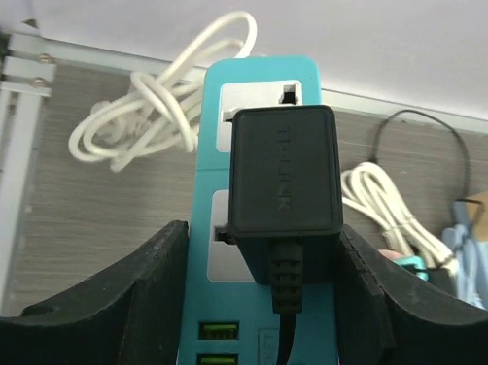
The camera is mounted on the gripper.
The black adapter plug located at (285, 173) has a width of 0.026 m.
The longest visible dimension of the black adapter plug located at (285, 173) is 0.041 m.
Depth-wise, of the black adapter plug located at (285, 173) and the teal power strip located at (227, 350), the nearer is the black adapter plug.
